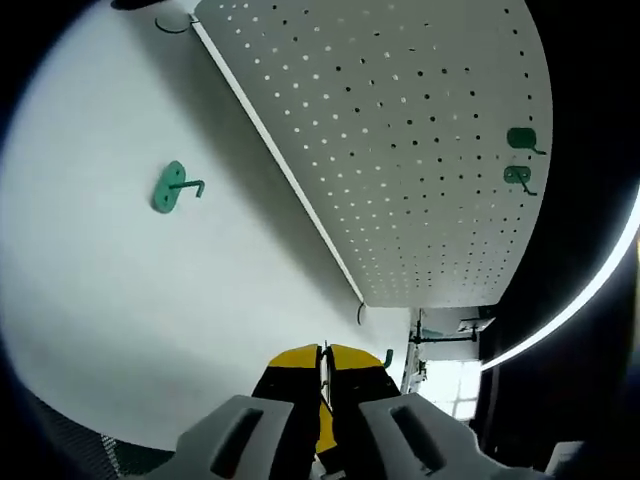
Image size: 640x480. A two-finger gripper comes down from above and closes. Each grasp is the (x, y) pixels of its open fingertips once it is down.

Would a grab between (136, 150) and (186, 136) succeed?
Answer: No

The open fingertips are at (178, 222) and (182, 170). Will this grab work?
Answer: Yes

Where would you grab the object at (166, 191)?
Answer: [[155, 179], [206, 194]]

